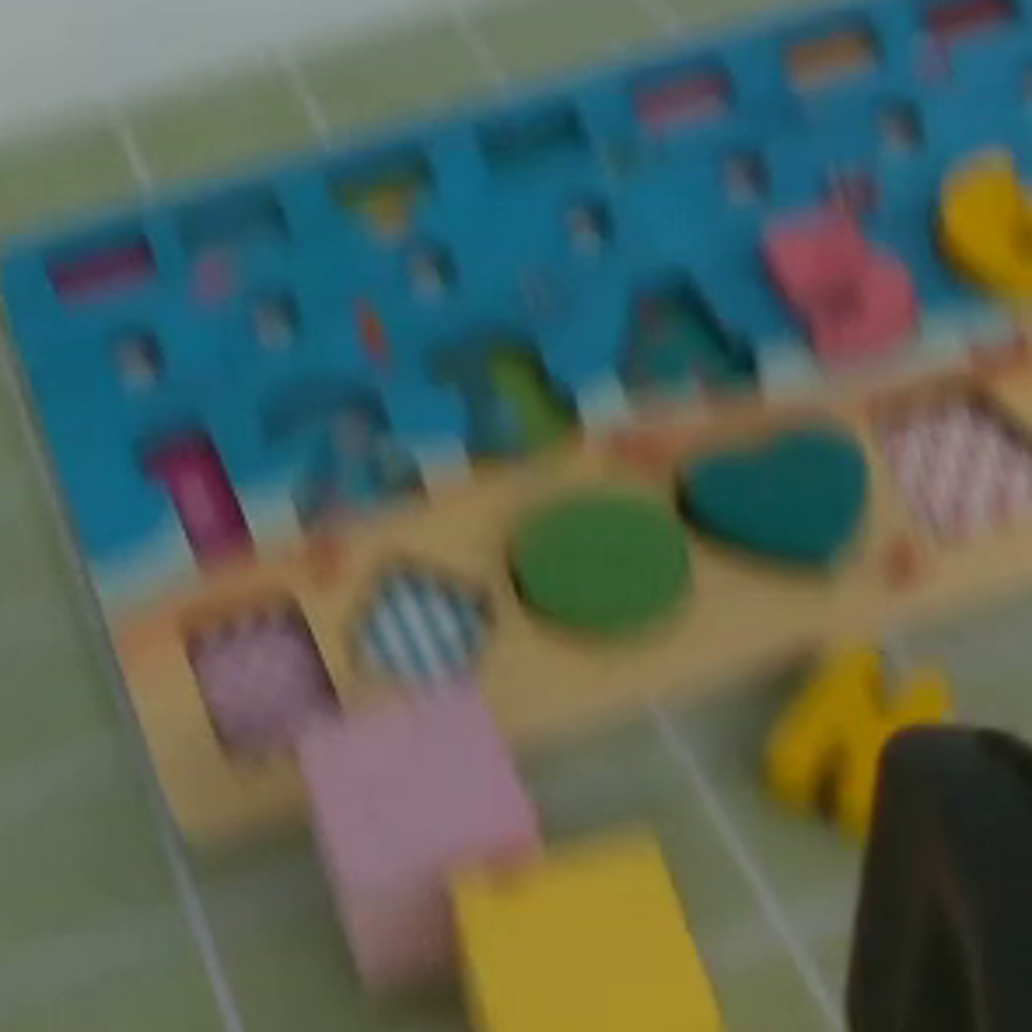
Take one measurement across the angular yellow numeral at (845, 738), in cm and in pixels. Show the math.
Real size ≈ 3.0 cm
Endpoints: (793, 809), (889, 680)
Size in the image = sqrt((889 - 793)^2 + (809 - 680)^2) = 161 px
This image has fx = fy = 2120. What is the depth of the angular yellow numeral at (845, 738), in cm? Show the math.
Depth = focal length * real size / size in the image = 2120 * 3.0 / 161 = 39.5 cm
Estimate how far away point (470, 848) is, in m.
0.358
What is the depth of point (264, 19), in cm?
57.8
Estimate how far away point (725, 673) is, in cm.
39.9
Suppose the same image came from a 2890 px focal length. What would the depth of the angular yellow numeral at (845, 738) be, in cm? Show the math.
Depth = focal length * real size / size in the image = 2890 * 3.0 / 161 = 53.9 cm
